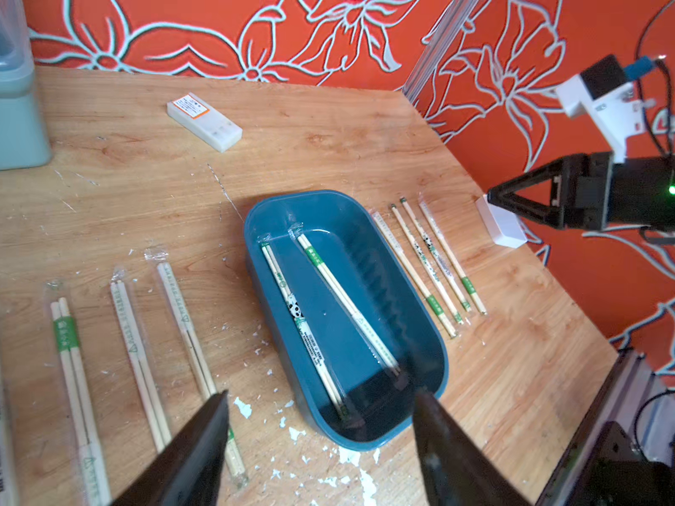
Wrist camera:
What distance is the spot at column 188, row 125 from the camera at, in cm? It's roughly 38.6 cm from the lens.
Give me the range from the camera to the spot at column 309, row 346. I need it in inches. The depth is 12.1 in.
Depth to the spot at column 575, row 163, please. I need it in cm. Maybe 29.0 cm.
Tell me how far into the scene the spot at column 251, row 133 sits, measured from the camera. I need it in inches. Somewhere near 17.4 in.
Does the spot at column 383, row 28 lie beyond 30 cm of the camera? Yes.
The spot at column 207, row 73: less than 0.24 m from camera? No.
